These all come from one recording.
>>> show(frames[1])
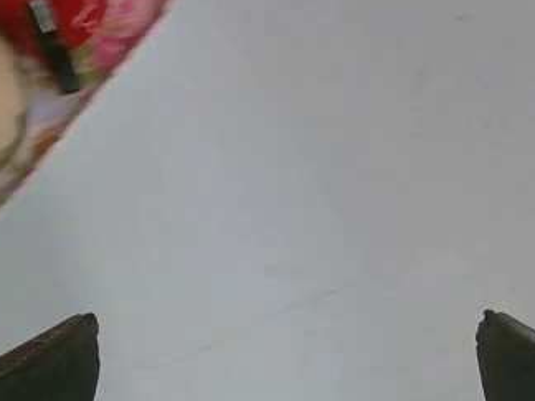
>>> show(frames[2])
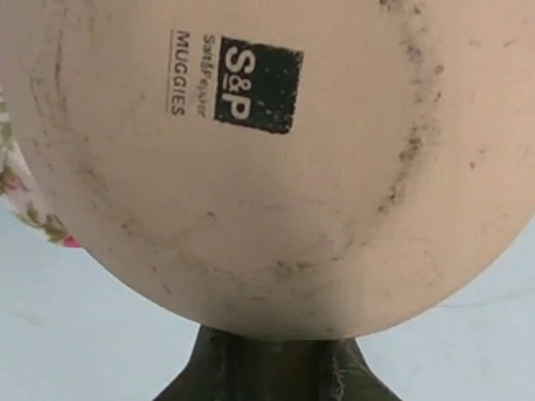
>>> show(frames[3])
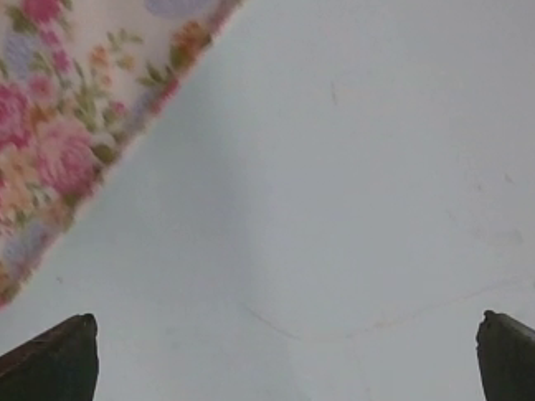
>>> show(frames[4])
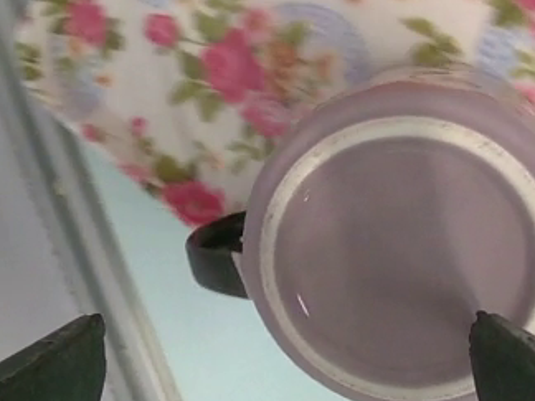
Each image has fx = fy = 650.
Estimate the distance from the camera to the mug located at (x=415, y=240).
5.7 inches
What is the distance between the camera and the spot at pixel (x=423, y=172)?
5.5 inches
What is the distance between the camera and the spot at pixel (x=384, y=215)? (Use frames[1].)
16.2 inches
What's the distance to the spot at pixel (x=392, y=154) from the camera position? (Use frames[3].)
11.4 inches
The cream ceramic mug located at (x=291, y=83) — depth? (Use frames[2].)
3.3 inches
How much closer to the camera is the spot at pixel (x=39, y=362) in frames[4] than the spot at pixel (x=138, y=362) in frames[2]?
7.2 inches
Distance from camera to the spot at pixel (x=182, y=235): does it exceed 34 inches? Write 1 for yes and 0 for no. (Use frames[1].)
0
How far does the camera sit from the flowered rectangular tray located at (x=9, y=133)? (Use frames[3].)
12.2 inches
